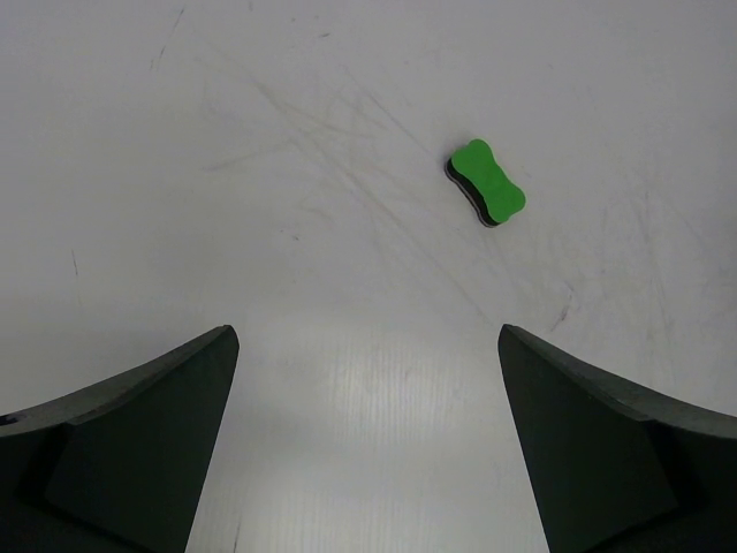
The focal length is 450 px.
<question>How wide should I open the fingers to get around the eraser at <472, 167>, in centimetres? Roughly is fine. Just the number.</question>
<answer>4</answer>
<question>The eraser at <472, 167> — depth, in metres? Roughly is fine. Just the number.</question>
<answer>0.38</answer>
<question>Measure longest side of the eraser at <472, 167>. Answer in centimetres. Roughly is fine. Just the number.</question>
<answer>7</answer>
